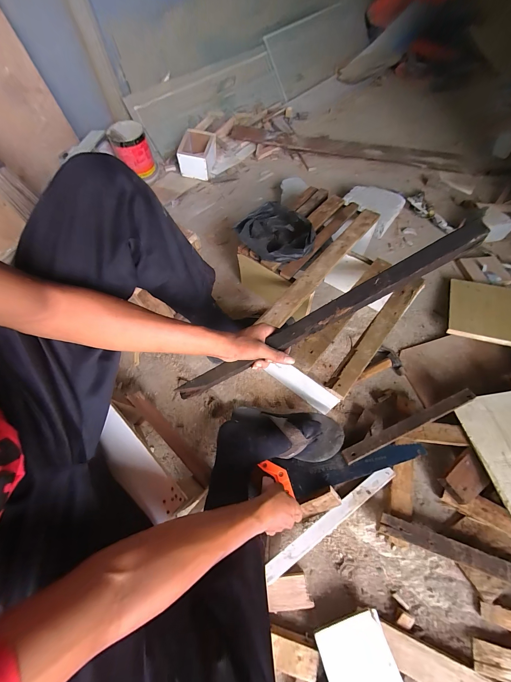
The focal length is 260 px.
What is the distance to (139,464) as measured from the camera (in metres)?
0.462

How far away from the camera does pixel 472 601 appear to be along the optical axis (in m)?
0.491

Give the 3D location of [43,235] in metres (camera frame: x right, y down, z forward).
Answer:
(-0.283, -0.141, 0.347)

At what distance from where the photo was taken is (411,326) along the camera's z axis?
2.571 ft

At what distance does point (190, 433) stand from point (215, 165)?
1.170 metres

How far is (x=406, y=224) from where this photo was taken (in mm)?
999

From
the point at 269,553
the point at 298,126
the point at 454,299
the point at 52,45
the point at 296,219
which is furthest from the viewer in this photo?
the point at 298,126

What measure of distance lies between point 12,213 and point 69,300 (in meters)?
1.031

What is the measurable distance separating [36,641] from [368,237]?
3.232 ft

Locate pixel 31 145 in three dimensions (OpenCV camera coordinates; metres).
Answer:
(-0.827, -0.721, 0.963)

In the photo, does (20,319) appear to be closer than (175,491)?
Yes

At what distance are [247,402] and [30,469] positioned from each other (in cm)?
45.7

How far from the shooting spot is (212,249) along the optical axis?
956mm

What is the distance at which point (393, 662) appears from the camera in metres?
0.455

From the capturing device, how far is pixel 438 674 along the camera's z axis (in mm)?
458

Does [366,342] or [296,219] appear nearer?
[366,342]

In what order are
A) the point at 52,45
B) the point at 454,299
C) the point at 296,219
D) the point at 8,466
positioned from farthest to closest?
1. the point at 52,45
2. the point at 454,299
3. the point at 296,219
4. the point at 8,466

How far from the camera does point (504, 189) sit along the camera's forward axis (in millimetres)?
1069

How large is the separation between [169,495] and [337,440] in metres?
0.348

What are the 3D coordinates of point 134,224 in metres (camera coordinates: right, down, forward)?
(-0.178, -0.171, 0.385)

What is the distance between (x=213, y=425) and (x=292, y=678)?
0.480 m

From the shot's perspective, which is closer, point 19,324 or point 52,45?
point 19,324

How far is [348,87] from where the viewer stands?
1.698 meters
